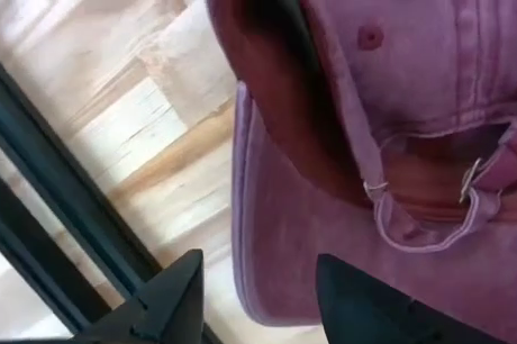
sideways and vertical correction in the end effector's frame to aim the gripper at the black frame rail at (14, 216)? 14.2 cm left; 2.6 cm down
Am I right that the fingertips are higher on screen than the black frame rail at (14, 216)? no
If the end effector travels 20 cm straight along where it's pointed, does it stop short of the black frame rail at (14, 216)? no
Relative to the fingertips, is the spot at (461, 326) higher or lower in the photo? lower
